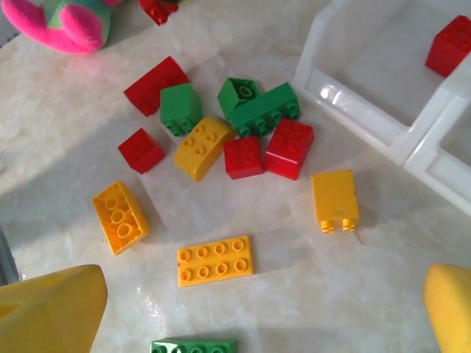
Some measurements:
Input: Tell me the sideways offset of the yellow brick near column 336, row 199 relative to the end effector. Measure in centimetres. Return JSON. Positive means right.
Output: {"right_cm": 5.5}
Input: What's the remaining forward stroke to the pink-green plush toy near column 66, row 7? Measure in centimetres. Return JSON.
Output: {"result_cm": 32.6}
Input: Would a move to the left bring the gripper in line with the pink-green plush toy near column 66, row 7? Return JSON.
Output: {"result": true}
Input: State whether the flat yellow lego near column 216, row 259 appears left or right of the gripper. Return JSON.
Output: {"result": "left"}
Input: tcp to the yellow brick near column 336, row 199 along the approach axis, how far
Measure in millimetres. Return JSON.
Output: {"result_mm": 140}
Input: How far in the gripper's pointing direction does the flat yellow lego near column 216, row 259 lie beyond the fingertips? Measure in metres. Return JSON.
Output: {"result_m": 0.138}
